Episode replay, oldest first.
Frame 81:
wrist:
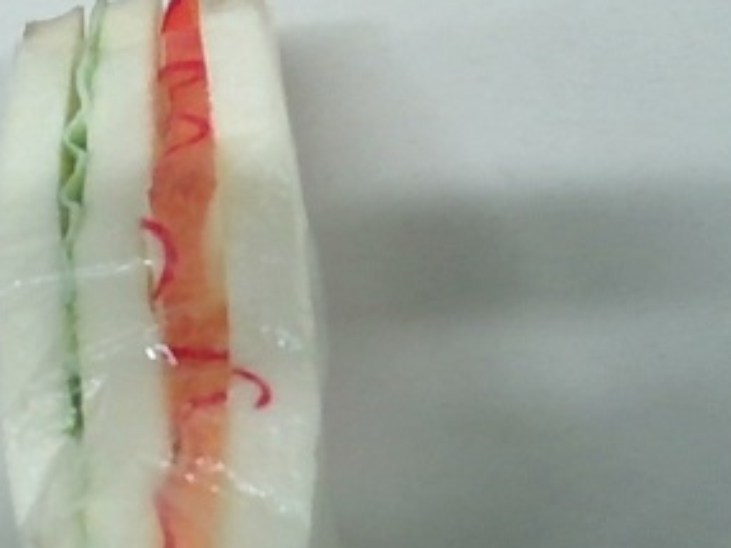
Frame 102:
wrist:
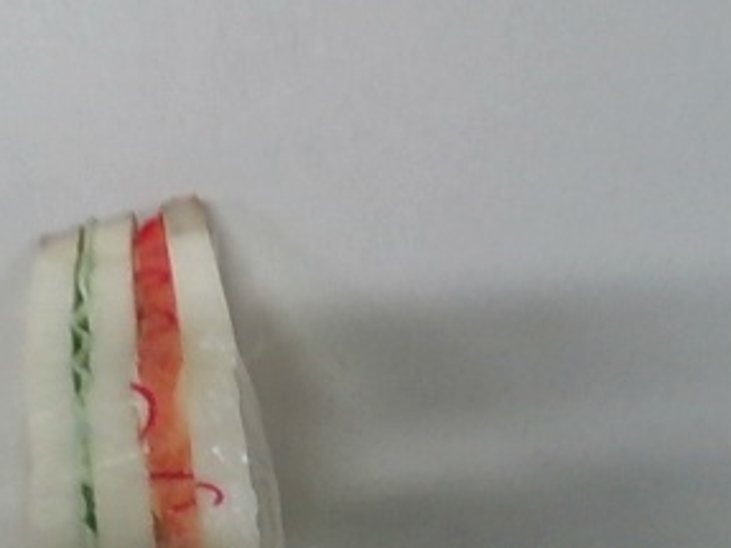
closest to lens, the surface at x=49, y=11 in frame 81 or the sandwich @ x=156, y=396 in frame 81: The sandwich @ x=156, y=396 in frame 81.
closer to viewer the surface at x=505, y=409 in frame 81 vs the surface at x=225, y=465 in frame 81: The surface at x=225, y=465 in frame 81.
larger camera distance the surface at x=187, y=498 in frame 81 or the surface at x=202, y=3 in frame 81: The surface at x=202, y=3 in frame 81.
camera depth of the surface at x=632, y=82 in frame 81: 25.1 cm.
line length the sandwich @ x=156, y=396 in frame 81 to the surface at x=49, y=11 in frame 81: 14.0 cm.
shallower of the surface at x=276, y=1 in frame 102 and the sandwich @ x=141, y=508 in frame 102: The sandwich @ x=141, y=508 in frame 102.
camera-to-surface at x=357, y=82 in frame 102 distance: 27.1 cm.
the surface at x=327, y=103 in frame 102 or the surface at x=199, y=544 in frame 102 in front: The surface at x=199, y=544 in frame 102.
